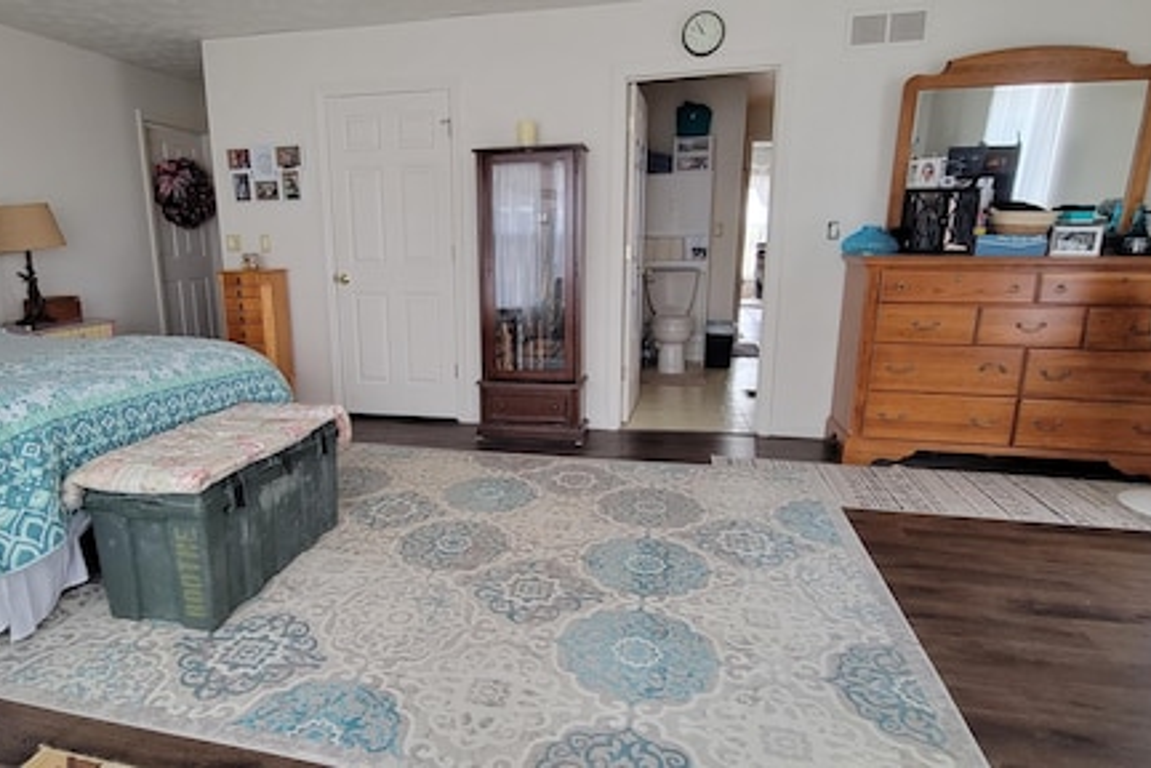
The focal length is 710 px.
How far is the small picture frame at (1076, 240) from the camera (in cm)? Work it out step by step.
Endpoints: (1048, 240), (1103, 240)
Real size ≈ 24.3 cm
Size in pixels = 1103 - 1048 = 55 px
Depth = focal length · real size / size in pixels = 710 · 24.3 / 55 = 313.7 cm
